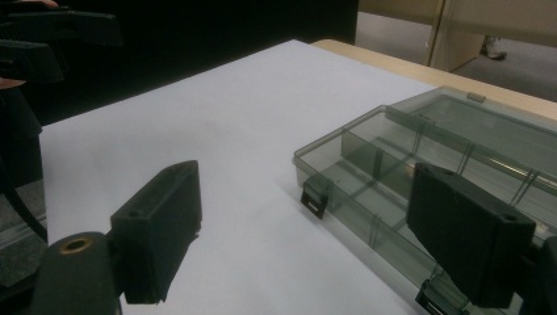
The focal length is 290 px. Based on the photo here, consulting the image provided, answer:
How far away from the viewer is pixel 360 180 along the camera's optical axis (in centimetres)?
28.4

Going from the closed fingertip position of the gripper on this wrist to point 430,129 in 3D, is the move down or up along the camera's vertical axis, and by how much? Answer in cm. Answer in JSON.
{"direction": "up", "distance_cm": 3.4}

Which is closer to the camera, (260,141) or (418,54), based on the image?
(260,141)

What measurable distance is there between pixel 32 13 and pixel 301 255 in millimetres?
294

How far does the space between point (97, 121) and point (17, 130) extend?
17.0 centimetres

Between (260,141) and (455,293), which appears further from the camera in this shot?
(260,141)

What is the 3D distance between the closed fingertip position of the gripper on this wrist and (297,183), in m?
0.174

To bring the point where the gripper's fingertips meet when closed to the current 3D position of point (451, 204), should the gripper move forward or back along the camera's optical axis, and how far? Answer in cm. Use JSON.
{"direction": "back", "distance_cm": 3.8}

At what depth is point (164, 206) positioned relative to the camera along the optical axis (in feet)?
0.199

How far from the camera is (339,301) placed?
7.86 inches

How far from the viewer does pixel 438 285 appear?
0.560 ft

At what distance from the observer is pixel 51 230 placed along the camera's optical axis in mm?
278

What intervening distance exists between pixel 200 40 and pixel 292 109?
415 mm

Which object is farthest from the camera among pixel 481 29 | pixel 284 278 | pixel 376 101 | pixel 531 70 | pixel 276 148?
pixel 531 70

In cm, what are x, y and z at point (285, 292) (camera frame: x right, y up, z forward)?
(0.6, -9.9, 20.8)

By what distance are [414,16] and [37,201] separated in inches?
80.86

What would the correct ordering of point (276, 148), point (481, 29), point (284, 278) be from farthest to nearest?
point (481, 29)
point (276, 148)
point (284, 278)

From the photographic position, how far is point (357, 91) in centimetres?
42.7

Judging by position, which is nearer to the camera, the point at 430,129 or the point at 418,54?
the point at 430,129

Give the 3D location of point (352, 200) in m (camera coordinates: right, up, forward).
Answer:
(0.056, -0.032, 0.215)

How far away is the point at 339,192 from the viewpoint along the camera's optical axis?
0.737 feet

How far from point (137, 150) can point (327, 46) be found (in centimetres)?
46.2

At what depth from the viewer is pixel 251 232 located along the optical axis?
0.825 feet

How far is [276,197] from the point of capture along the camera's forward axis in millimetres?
280

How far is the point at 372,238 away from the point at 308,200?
65mm

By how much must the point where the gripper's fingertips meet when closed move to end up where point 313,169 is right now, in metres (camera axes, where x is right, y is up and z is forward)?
(0.021, -0.004, 0.132)

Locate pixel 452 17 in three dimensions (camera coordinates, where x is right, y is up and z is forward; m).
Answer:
(0.854, 0.684, 1.386)
